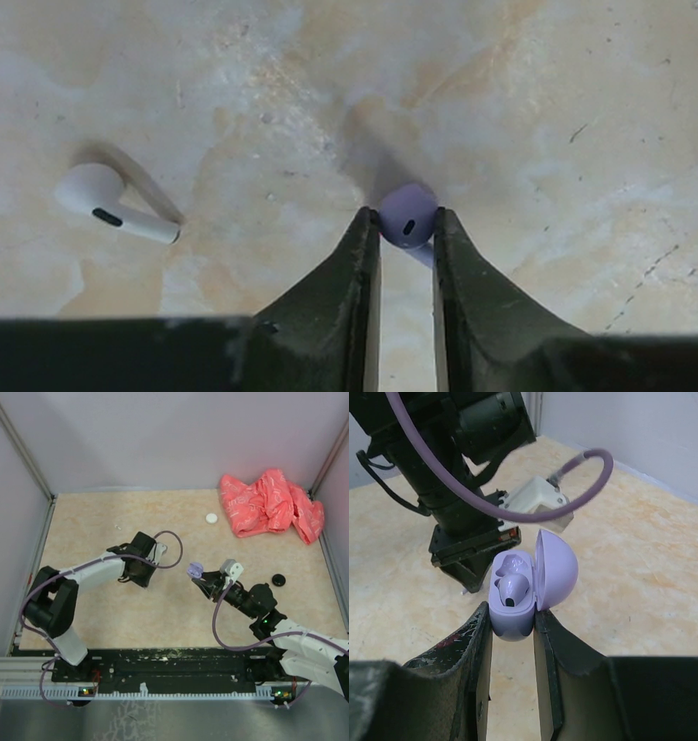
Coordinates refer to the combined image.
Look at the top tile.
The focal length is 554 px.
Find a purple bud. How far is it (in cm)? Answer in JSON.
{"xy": [407, 213], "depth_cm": 14.4}
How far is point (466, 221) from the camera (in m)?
0.16
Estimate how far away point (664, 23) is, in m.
0.13
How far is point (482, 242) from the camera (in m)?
0.16
